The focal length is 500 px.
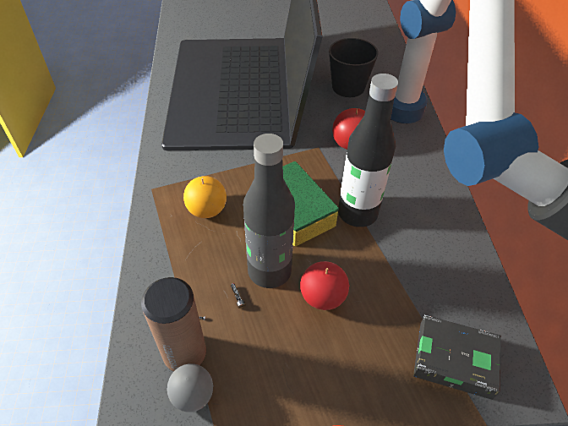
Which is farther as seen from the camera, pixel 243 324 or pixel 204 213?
pixel 204 213

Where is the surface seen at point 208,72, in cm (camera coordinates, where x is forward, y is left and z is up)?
(95.2, 14.6, 27.2)

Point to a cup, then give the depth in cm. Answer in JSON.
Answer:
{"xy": [352, 74], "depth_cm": 87.7}

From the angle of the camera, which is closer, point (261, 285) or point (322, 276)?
point (322, 276)

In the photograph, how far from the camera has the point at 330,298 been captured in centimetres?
60.4

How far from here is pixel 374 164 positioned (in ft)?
2.069

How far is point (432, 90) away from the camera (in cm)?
152.9

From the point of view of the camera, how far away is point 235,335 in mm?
616

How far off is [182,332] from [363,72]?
577 mm

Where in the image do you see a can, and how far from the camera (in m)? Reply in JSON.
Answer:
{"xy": [174, 322], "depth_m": 0.485}

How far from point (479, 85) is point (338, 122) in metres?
0.337

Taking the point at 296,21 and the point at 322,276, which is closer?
the point at 322,276

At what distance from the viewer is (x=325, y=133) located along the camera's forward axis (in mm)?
859

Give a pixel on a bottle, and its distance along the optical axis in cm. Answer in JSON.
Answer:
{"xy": [269, 216], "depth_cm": 54.9}

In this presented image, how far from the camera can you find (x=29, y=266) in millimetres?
1385

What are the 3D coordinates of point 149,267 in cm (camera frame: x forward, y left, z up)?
(67.7, 18.6, -7.5)

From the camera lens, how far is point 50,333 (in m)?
1.256

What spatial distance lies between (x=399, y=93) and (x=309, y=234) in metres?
0.323

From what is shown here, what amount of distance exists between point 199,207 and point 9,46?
4.220 feet

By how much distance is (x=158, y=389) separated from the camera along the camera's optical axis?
0.570 m

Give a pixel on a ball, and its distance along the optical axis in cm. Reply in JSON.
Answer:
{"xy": [189, 387], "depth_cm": 52.3}
